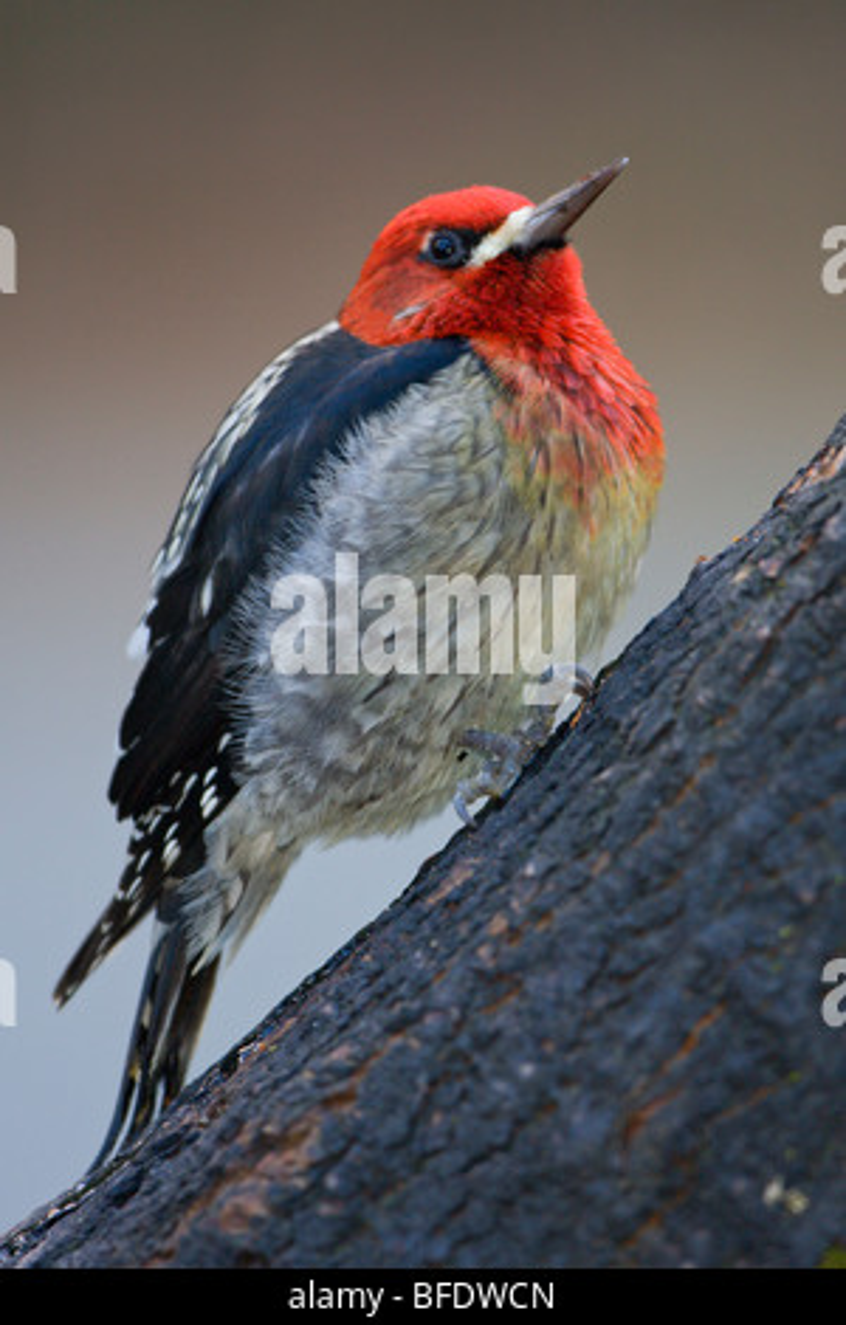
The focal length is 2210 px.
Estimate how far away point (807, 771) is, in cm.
25.9
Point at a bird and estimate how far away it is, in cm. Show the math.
Position in the image: (384, 489)
Edge pixels: (97, 1165), (621, 159)
Span in pixels = sqrt((621 - 97)^2 + (1165 - 159)^2) = 1134 px
True span ≈ 20.0 cm
Depth = focal length * true span / span in pixels = 2210 * 20.0 / 1134 = 39.0 cm
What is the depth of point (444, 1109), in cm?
26.4
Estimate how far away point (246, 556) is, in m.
0.387
